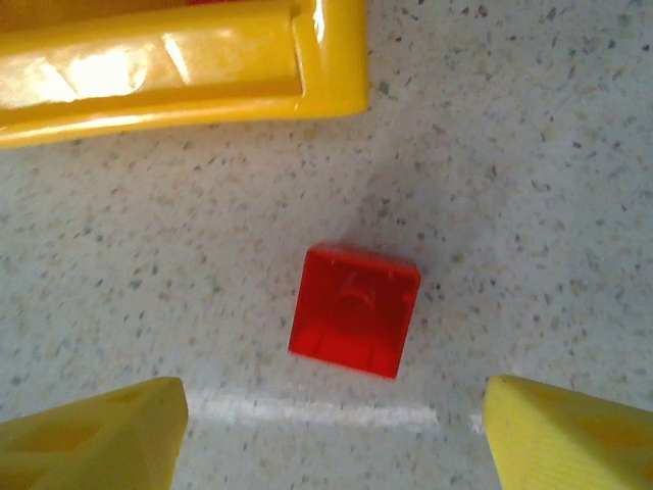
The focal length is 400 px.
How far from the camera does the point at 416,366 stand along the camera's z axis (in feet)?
0.442

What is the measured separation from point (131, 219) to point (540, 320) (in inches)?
5.64

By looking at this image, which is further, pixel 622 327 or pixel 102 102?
pixel 622 327

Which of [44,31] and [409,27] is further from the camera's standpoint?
[409,27]

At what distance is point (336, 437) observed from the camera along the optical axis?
143mm

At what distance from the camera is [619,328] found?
0.403ft

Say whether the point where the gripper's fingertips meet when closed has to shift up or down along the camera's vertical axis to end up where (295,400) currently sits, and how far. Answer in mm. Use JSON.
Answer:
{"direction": "down", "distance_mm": 20}

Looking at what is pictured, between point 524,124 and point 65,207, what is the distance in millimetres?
160

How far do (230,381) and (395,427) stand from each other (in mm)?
62

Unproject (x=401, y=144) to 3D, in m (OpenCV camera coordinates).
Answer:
(0.023, -0.033, 0.125)

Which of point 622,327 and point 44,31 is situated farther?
point 622,327

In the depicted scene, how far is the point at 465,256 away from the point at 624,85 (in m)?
0.066

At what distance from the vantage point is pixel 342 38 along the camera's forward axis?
81 mm

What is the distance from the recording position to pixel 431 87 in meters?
0.121

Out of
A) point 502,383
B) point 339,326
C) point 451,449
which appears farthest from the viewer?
point 451,449

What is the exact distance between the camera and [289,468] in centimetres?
14.8

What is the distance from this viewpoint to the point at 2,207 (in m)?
0.151

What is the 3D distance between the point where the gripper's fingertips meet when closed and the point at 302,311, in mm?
30

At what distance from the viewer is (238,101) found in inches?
3.83

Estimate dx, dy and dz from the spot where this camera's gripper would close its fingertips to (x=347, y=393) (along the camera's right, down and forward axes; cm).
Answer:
(0.5, 1.6, 4.7)

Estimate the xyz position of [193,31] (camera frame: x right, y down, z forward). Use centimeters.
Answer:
(-2.9, -4.7, 8.6)

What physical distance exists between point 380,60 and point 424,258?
0.207ft

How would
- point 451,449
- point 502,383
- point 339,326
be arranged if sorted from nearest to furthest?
point 502,383 < point 339,326 < point 451,449

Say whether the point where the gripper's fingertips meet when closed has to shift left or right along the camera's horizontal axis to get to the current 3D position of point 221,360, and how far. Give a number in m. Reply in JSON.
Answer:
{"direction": "left", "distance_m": 0.040}

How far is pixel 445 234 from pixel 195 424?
11.6 centimetres

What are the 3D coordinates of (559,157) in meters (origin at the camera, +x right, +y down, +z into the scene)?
(0.069, -0.027, 0.118)

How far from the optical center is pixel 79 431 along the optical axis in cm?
7.0
